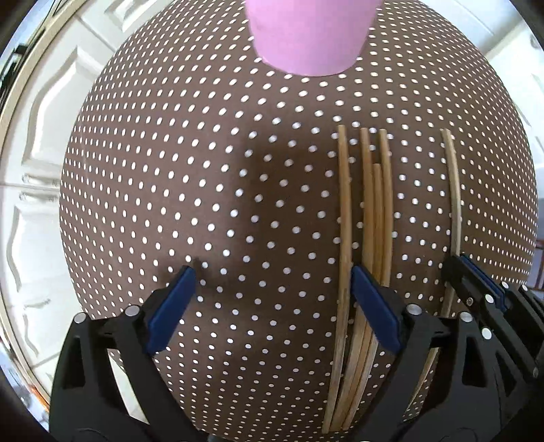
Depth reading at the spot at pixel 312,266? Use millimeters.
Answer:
134 mm.
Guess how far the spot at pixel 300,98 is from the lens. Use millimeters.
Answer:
136 mm.
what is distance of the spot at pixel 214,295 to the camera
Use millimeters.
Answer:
138 mm.
